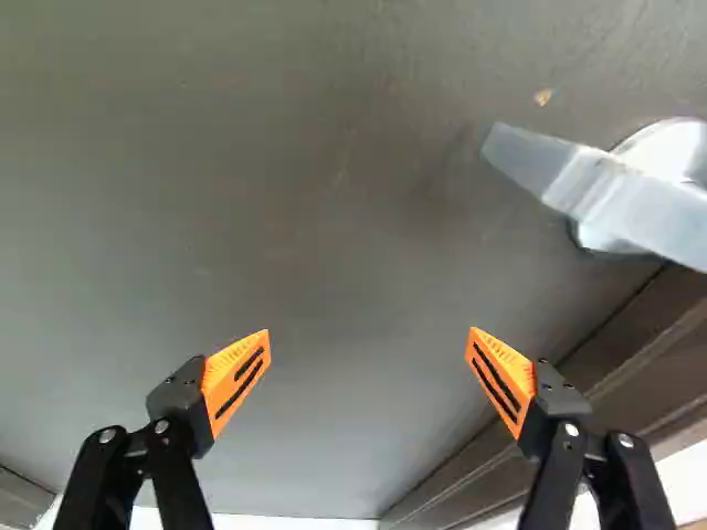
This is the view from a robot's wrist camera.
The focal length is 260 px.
farther-by the surface at 644,255 vs the surface at 611,145 (mm) = 43
the surface at 414,173 minus the surface at 552,425 depth (mm) = 38
the surface at 232,19 z-depth (mm) = 106
the surface at 232,19 / the surface at 414,173 distance (mm) = 104
sensor-to-surface at 273,108 distance (mm) = 126
the surface at 474,136 depth (from camera) (mm) = 134
